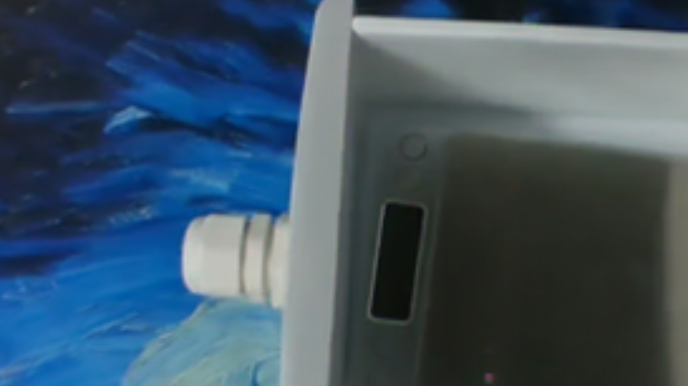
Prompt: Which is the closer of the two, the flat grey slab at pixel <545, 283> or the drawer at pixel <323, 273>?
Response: The drawer

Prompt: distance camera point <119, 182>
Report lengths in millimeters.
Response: 522 millimeters

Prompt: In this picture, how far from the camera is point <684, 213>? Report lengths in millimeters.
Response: 398 millimeters

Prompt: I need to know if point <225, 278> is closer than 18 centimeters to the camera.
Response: No

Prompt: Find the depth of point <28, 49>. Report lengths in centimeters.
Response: 53.4 centimeters

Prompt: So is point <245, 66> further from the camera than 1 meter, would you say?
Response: No

